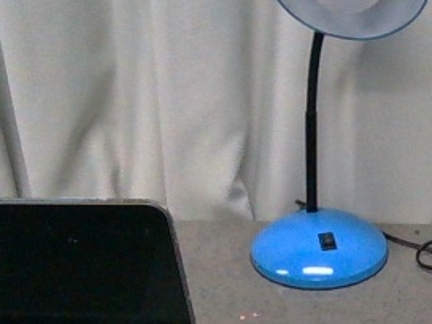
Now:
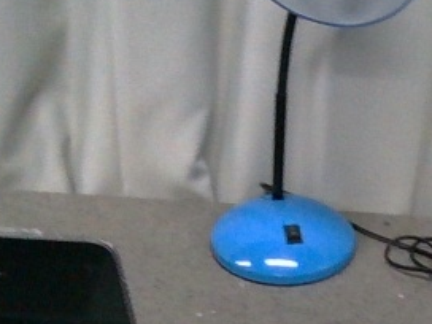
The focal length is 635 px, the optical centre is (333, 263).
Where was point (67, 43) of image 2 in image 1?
[115, 81]
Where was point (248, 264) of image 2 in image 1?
[286, 272]
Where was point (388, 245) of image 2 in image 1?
[418, 250]
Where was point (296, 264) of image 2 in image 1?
[331, 270]
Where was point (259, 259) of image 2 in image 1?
[296, 267]
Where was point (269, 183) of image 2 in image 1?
[303, 200]
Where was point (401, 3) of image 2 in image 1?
[414, 13]
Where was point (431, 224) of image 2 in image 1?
out of view
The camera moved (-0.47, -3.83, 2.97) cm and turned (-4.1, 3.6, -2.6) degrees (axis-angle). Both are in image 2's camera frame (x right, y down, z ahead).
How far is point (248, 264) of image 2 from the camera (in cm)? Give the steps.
Match in image 1: (286, 272)
Lens distortion: small
Corrected for the turn = (286, 272) rotated by (4.1, -3.6, 2.6) degrees = (246, 223)
Parallax in y = 223 − 264 = -41 px
Pixels from centre = 223 − 263 = -40 px
Depth = (focal length × move down − pixels from centre × move ahead) / parallax = (635 × (-3.83) − (-40) × 2.97) / (-41) = (-2432.05 − (-118.8)) / (-41) = -2313.25 / (-41) = 56.4 cm
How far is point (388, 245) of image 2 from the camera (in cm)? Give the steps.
Match in image 1: (418, 250)
Lens distortion: small
Corrected for the turn = (418, 250) rotated by (4.1, -3.6, 2.6) degrees = (379, 208)
Parallax in y = 208 − 245 = -37 px
Pixels from centre = 208 − 263 = -55 px
Depth = (focal length × move down − pixels from centre × move ahead) / parallax = (635 × (-3.83) − (-55) × 2.97) / (-37) = (-2432.05 − (-163.35)) / (-37) = -2268.7 / (-37) = 61.3 cm
